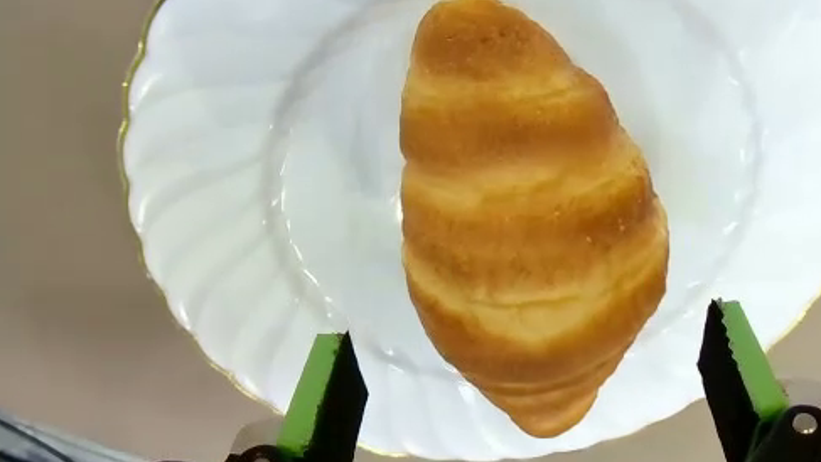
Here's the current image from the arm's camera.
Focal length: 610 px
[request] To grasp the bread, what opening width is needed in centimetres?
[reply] In reality, the bread is 6.6 cm wide.
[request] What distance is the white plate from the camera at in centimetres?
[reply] The camera is separated from the white plate by 14.5 cm.
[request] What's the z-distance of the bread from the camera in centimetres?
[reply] The camera sees the bread at a depth of 13.0 cm.
